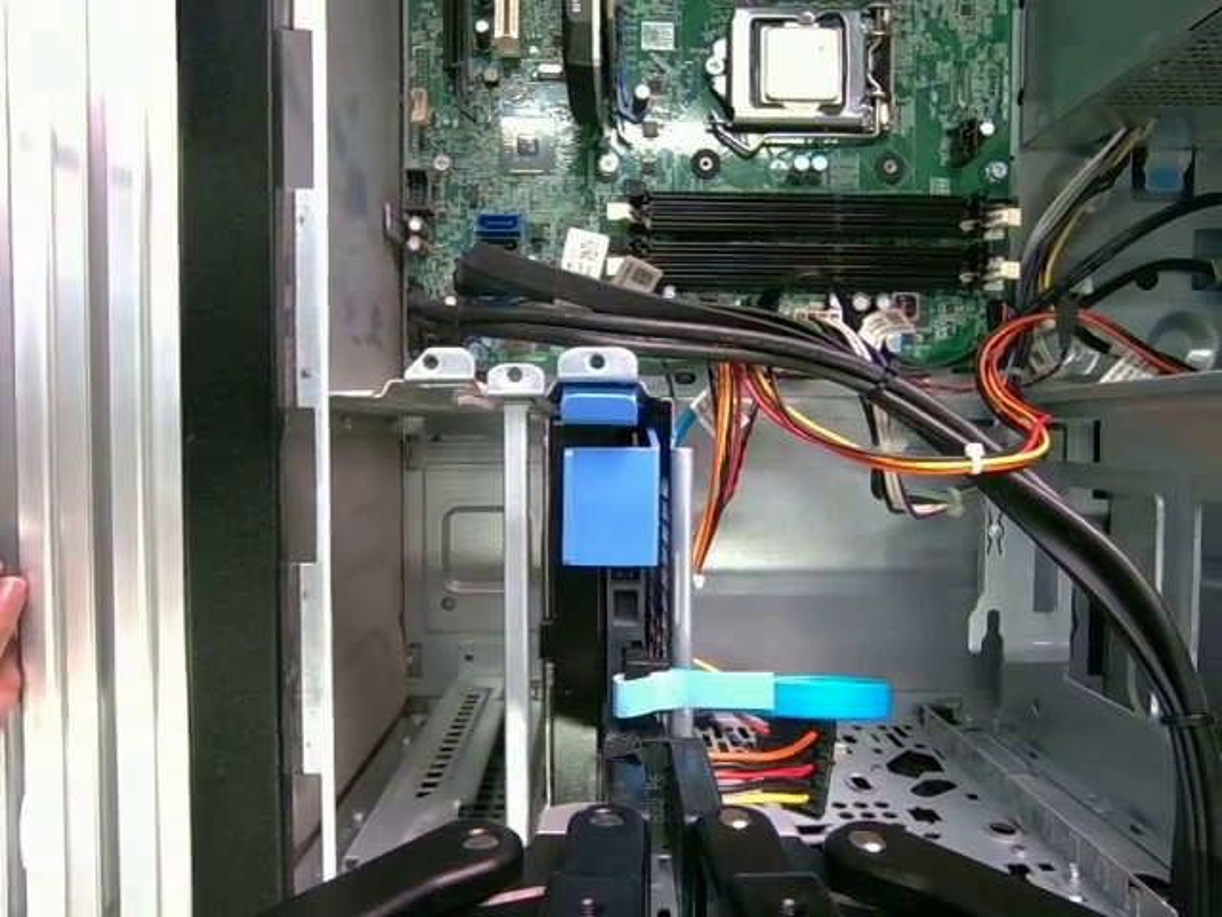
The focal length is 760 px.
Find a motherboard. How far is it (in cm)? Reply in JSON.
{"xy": [804, 151], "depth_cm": 30.2}
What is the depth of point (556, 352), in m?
0.301
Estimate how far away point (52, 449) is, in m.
0.315
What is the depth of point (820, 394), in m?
0.320
